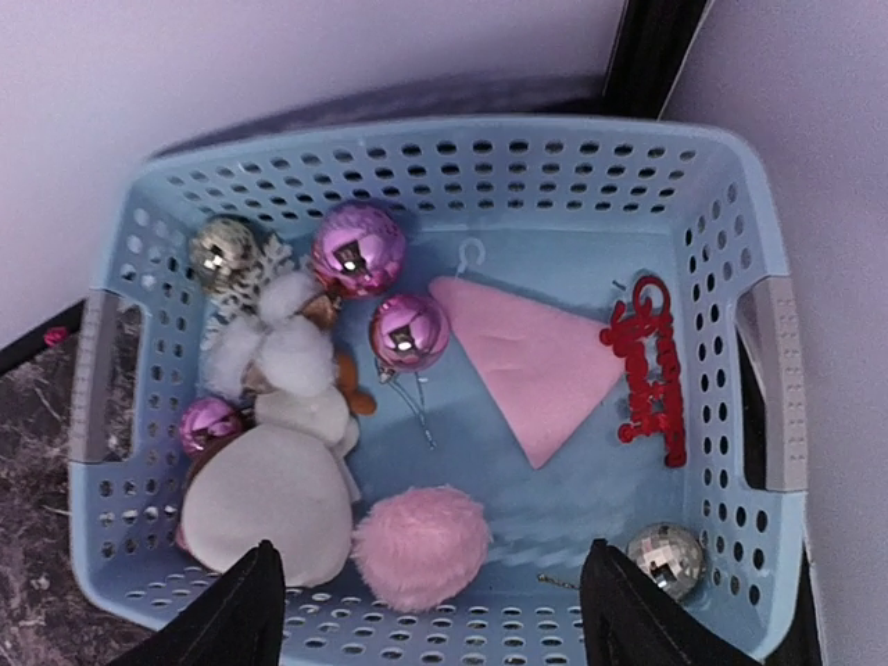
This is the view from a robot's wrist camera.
Does nudging the pink pompom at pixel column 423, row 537 on its left side, as the camera sees it, move it farther or closer, relative to the red ornament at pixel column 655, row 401?
A. closer B. farther
A
Would shifting the red ornament a little to the left in the picture bring it closer to the pink pompom there?
A. yes B. no
A
